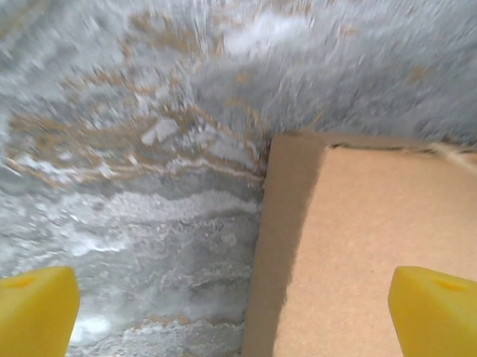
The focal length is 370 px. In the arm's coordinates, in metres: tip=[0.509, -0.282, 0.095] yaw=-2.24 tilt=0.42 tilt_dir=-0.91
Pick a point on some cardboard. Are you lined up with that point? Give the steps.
Cardboard: at (460, 231)
Spot straight below the gripper: (216, 220)
Offset right in the picture ≈ 0.117 m
Offset up in the picture ≈ -0.007 m
Picture right, in the arm's axes = (cos(yaw), sin(yaw)) = (cos(-2.24), sin(-2.24)) = (-0.620, -0.784)
Picture up, in the arm's axes = (-sin(yaw), cos(yaw)) = (0.784, -0.620)
Move = offset right × picture right + offset up × picture up = 0.117 × (-0.620, -0.784) + (-0.007) × (0.784, -0.620) = (-0.078, -0.087) m
Target = tip + move = (0.509, -0.282) + (-0.078, -0.087) = (0.431, -0.369) m
Length of the move = √((-0.078)² + (-0.087)²) = 0.117 m
Lined up (within 0.02 m)? 0.117 ≥ 0.02, so no
